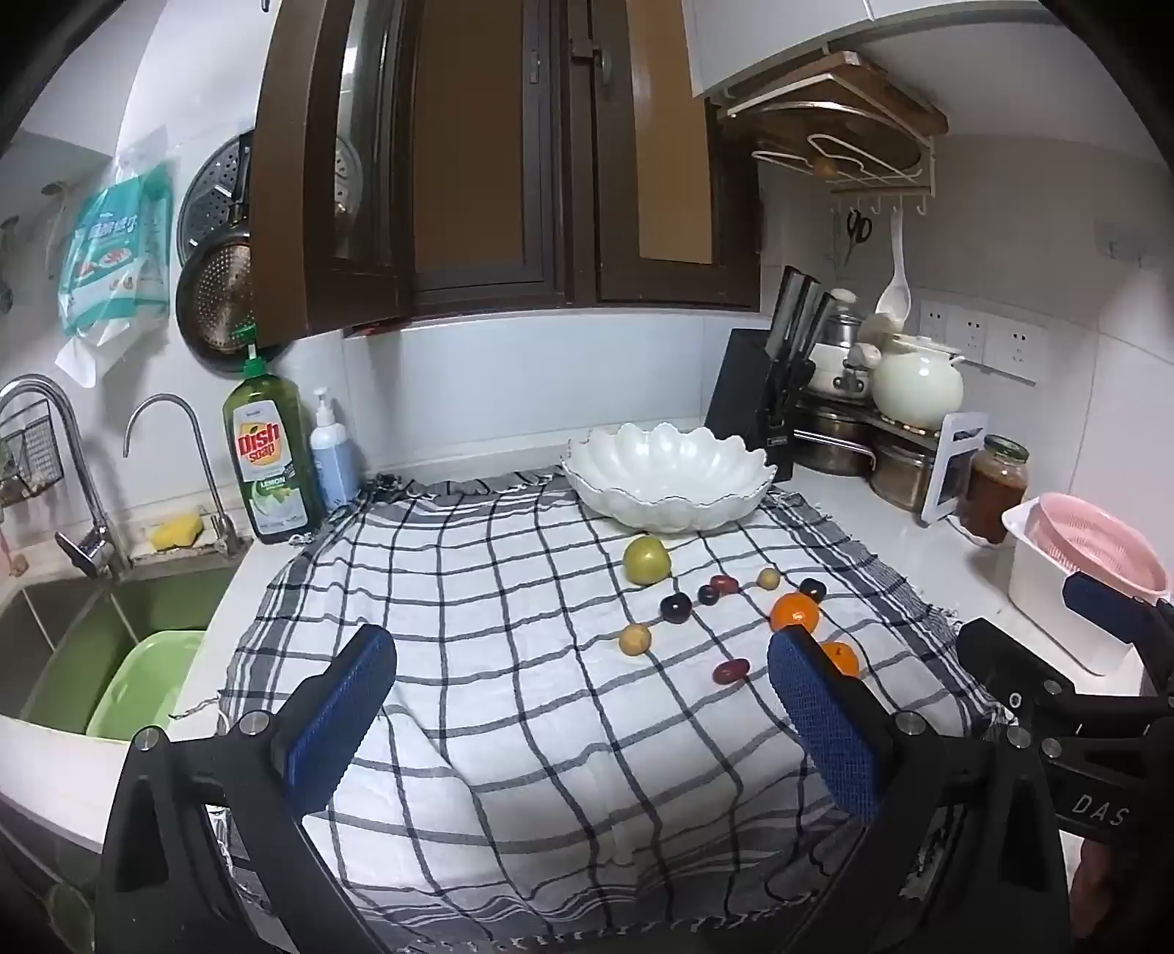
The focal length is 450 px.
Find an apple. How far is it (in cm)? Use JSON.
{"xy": [646, 560], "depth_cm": 43.1}
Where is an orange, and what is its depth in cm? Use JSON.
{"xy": [795, 611], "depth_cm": 35.3}
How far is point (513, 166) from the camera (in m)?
0.65
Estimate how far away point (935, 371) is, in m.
0.47
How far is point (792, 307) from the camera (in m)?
0.52
